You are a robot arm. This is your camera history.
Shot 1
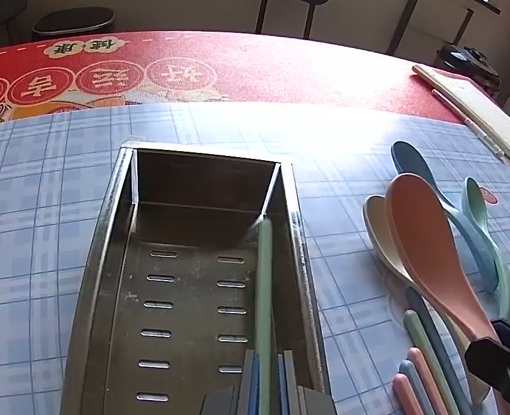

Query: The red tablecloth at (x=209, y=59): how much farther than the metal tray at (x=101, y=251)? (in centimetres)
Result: 25.4
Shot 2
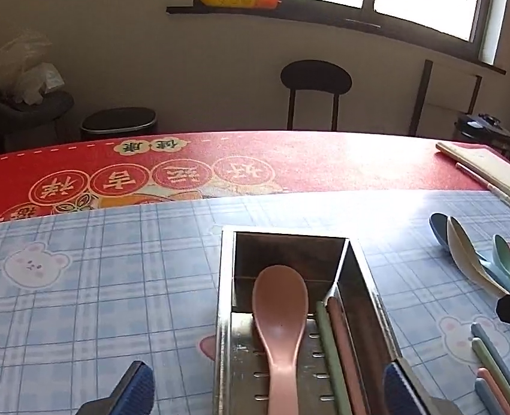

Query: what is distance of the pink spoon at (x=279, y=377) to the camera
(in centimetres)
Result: 17.7
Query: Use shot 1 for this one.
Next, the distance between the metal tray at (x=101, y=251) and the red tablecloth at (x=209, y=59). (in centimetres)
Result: 31.6
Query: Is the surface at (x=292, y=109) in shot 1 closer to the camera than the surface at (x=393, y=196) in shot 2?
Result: Yes.
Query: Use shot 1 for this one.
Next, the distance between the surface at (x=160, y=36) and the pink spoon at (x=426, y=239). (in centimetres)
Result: 42.0
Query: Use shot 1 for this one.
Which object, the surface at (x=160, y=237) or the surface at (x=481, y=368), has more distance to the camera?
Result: surface at (x=160, y=237)
